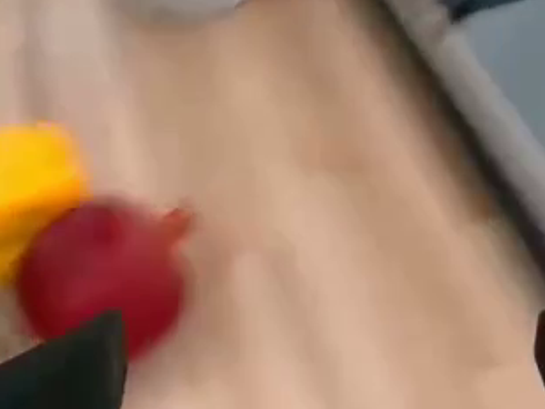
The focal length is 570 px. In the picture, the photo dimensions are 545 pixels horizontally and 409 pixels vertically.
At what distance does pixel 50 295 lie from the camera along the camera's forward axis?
250 mm

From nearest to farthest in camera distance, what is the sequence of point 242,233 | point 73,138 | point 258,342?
point 258,342 → point 242,233 → point 73,138

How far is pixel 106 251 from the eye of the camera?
25.4 centimetres

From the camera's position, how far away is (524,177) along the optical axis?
1.092 feet

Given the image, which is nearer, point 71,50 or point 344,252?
point 344,252

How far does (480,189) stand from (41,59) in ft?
1.060

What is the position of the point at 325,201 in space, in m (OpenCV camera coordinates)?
(0.032, -0.001, 0.346)

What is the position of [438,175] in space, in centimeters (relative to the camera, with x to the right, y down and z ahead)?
(10.2, -1.8, 35.0)

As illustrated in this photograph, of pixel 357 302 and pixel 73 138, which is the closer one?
pixel 357 302

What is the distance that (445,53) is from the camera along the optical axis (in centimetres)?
39.3

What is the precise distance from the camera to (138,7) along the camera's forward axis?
0.441 meters

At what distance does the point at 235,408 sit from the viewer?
0.284m

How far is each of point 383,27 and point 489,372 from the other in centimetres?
25.7

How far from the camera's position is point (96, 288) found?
246 mm

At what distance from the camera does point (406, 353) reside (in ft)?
0.958

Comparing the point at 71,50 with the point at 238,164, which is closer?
the point at 238,164

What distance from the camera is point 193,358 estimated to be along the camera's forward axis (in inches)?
11.80

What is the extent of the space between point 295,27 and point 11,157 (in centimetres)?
22.7

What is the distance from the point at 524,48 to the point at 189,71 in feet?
0.778

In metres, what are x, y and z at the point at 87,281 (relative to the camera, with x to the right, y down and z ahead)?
(-0.079, 0.033, 0.247)

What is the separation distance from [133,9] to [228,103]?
0.417 ft

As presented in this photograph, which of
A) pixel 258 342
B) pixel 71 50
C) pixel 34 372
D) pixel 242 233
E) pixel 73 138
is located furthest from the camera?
pixel 71 50

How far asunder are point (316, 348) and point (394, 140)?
0.146 m
